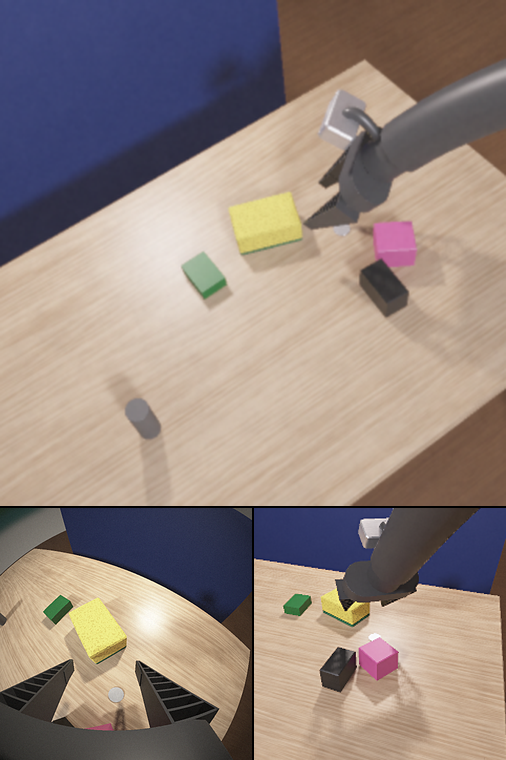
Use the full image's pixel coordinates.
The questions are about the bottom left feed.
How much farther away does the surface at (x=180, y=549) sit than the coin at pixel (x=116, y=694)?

The additional distance from the camera to the surface at (x=180, y=549), beyond the coin at pixel (x=116, y=694), is 0.203 m.

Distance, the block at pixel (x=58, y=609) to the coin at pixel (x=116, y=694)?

The estimated distance from the coin at pixel (x=116, y=694) to the block at pixel (x=58, y=609) is 0.185 m.

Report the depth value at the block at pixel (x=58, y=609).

From where the picture was taken, the block at pixel (x=58, y=609) is about 0.205 m away.

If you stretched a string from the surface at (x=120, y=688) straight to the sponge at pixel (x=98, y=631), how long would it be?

A straight line from the surface at (x=120, y=688) to the sponge at pixel (x=98, y=631) would be 0.089 m long.

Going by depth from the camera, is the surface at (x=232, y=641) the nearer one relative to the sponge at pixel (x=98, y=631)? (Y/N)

N

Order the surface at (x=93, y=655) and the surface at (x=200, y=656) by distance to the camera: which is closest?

Checking the surface at (x=93, y=655) against the surface at (x=200, y=656), the one with less depth is the surface at (x=93, y=655).

